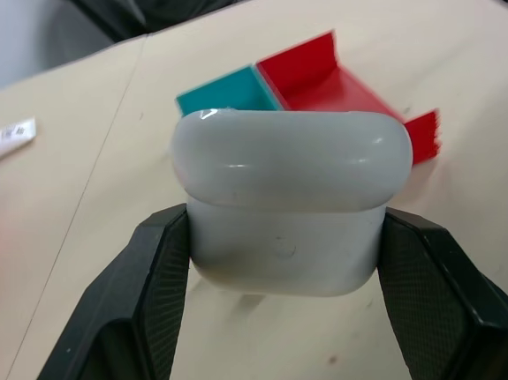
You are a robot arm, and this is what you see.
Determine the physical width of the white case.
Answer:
1.9 in
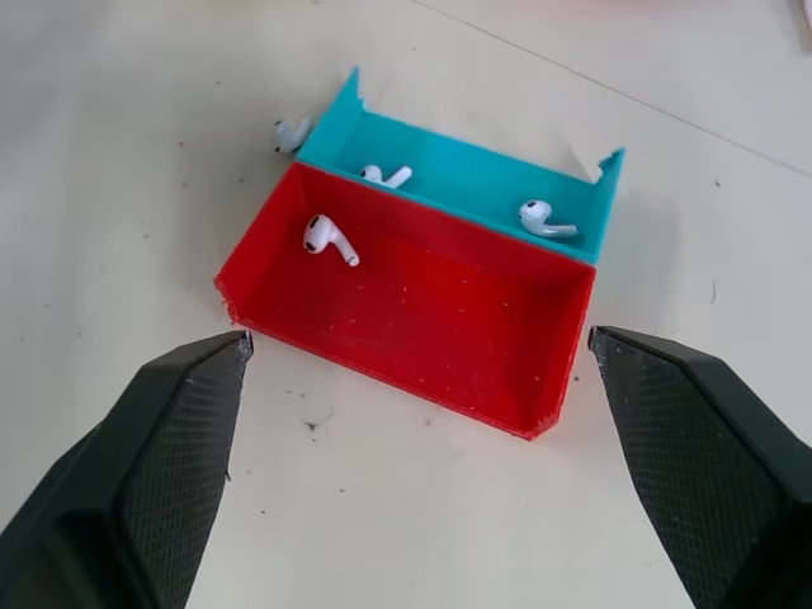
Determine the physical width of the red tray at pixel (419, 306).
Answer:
3.4 in
